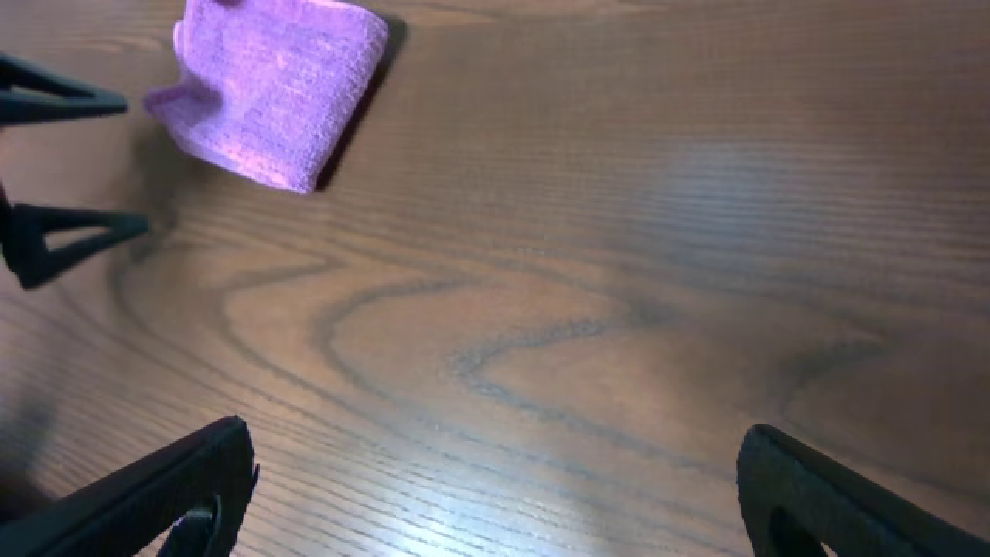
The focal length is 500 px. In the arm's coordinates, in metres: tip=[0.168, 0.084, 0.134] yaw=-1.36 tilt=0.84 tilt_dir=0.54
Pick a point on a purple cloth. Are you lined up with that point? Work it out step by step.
Purple cloth: pixel (280, 56)
Where the gripper would land, going straight down: (603, 462)
Error right in the picture ≈ -0.189 m
Error up in the picture ≈ 0.254 m
Picture right, in the arm's axes = (cos(yaw), sin(yaw)) = (cos(-1.36), sin(-1.36)) = (0.209, -0.978)
Picture up, in the arm's axes = (-sin(yaw), cos(yaw)) = (0.978, 0.209)
Move = error right * picture right + error up * picture up = -0.189 * (0.209, -0.978) + 0.254 * (0.978, 0.209) = (0.209, 0.238) m
Target = tip + move = (0.168, 0.084) + (0.209, 0.238) = (0.377, 0.322) m
Distance to move = sqrt(0.209^2 + 0.238^2) = 0.317 m
Lined up (within 0.02 m)? 0.317 >= 0.02, so no
